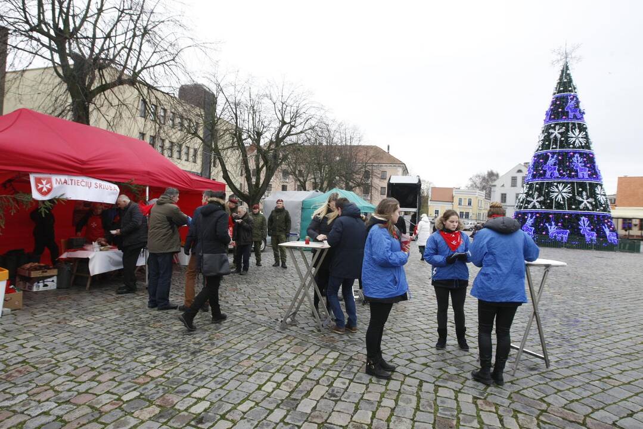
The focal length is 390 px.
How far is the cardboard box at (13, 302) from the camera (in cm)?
551.6
